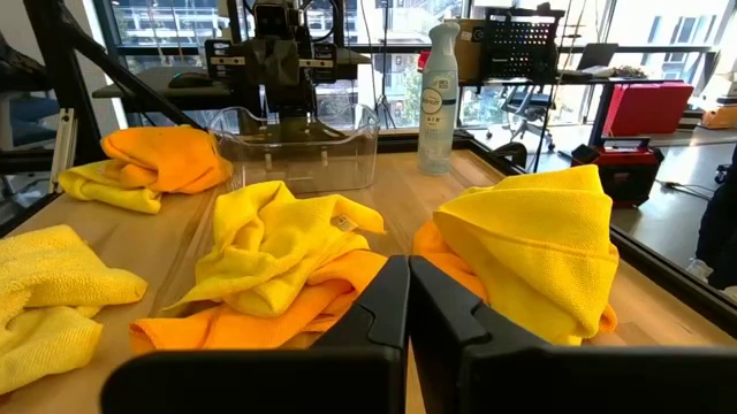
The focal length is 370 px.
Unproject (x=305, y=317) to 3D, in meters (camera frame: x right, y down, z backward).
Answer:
(-0.058, 0.092, -0.313)

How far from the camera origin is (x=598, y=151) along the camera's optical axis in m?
2.403

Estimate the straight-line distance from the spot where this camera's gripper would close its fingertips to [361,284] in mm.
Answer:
197

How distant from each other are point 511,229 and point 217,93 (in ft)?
3.341

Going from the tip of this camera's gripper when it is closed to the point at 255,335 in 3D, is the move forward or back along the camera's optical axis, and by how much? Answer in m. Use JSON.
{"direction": "forward", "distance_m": 0.191}

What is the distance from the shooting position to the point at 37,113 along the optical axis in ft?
6.863

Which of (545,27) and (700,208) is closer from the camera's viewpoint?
(545,27)

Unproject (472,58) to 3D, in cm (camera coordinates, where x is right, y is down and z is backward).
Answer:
(62.5, -96.4, -239.1)

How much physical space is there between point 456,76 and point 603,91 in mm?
3183

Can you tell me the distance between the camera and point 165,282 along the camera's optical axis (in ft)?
1.260

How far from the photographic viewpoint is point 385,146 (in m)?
0.783

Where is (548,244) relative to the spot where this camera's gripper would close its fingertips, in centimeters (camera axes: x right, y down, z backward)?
(12.7, 1.0, -18.6)

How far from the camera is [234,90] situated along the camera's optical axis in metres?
1.105

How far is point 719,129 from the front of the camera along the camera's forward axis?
4.320m

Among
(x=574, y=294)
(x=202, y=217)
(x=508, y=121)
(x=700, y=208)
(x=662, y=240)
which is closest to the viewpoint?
(x=574, y=294)

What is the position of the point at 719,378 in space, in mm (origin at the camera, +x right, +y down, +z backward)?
(32, 16, -35)

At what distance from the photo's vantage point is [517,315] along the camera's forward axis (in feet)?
1.038

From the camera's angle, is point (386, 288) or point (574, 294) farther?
point (574, 294)

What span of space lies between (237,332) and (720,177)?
3.969m

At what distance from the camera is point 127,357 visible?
0.298m

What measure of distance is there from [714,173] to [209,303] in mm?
4105

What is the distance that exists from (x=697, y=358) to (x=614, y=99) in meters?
4.139

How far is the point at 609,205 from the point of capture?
31.3 cm

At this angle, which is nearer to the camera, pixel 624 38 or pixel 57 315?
pixel 57 315

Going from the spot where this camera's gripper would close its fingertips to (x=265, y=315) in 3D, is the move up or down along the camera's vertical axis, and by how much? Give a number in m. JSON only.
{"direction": "down", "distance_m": 0.070}

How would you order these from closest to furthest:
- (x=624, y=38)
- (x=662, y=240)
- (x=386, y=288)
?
(x=386, y=288) < (x=662, y=240) < (x=624, y=38)

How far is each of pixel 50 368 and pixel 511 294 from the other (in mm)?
359
